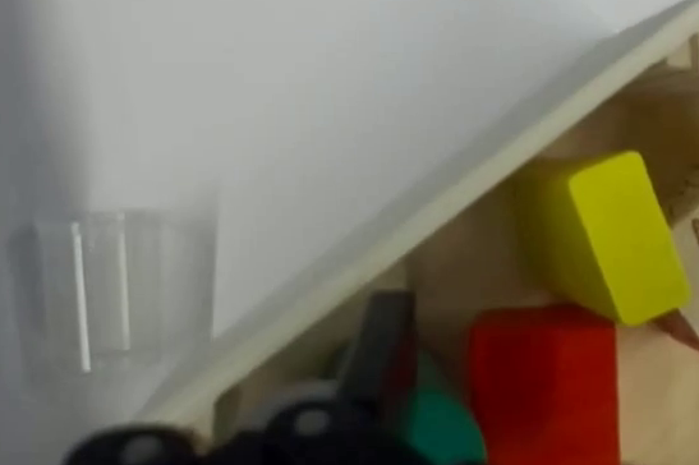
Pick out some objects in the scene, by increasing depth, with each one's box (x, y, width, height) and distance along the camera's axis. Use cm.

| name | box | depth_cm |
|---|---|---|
| yellow block | [514, 152, 176, 174] | 17.2 |
| clear plastic piece | [9, 211, 203, 174] | 19.9 |

